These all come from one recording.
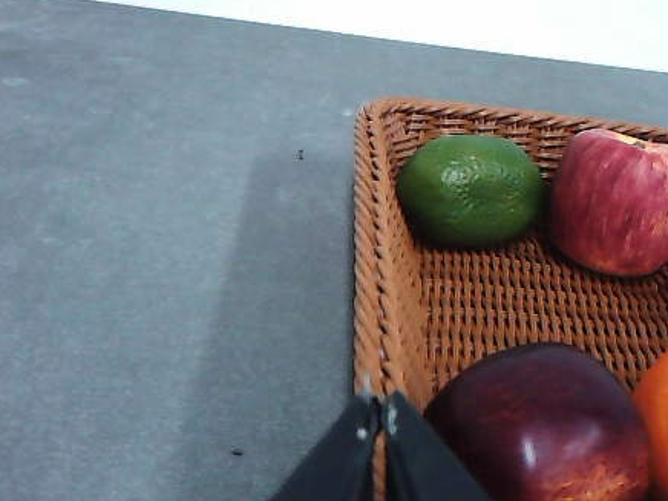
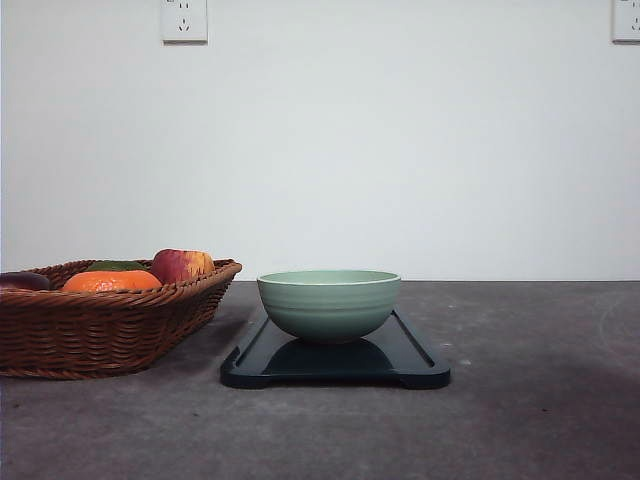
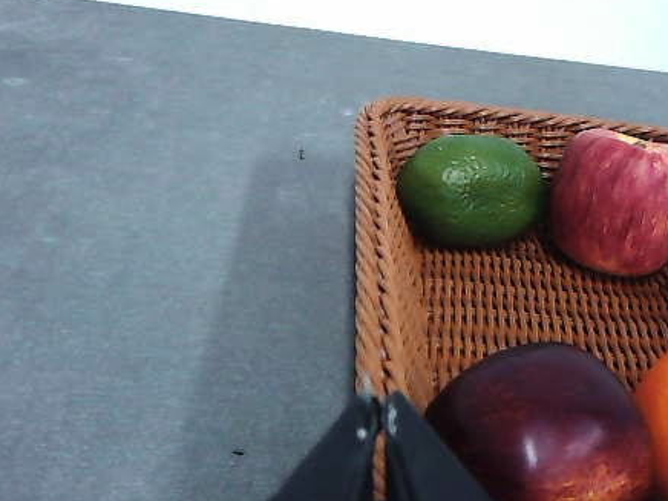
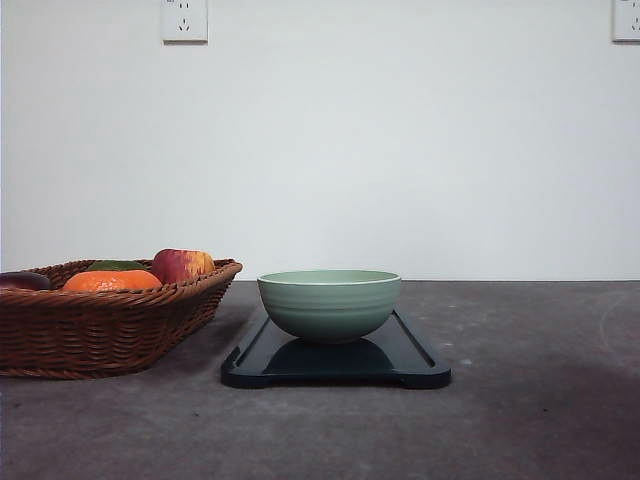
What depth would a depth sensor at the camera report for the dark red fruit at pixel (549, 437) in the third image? 189mm or so.
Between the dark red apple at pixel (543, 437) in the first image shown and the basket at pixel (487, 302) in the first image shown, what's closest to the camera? The dark red apple.
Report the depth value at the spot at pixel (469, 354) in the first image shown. I'd estimate 298mm.
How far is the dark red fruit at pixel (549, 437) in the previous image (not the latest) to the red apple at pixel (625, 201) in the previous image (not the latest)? Best guess: 169mm.
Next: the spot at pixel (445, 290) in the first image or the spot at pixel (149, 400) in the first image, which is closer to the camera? The spot at pixel (149, 400) in the first image is in front.
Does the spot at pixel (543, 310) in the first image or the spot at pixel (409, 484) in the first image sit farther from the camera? The spot at pixel (543, 310) in the first image, it's more distant.
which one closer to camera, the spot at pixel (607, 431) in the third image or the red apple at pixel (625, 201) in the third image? The spot at pixel (607, 431) in the third image sits closer.
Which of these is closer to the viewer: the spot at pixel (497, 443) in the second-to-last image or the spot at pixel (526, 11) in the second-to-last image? It's the spot at pixel (497, 443) in the second-to-last image.
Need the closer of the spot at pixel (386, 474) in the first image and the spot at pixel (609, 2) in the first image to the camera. Looks like the spot at pixel (386, 474) in the first image.
